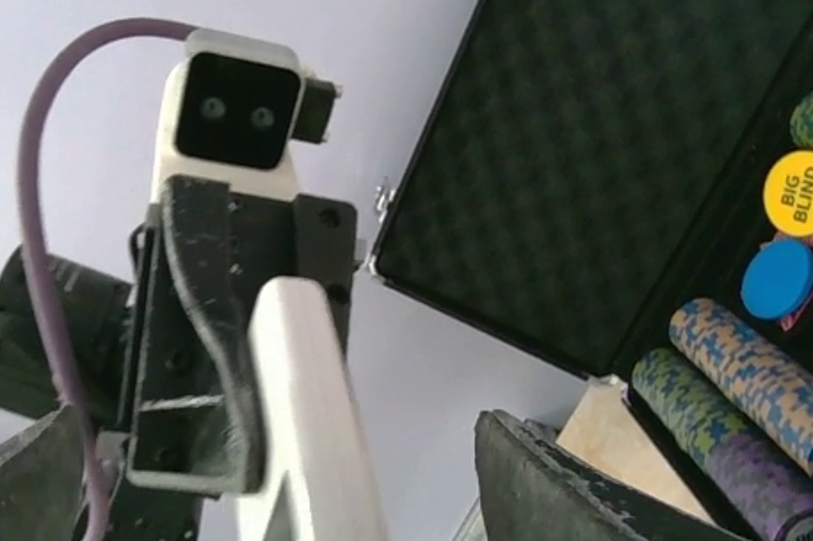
the yellow chip left/right of gripper: Right.
the yellow chip camera distance: 45.0 centimetres.
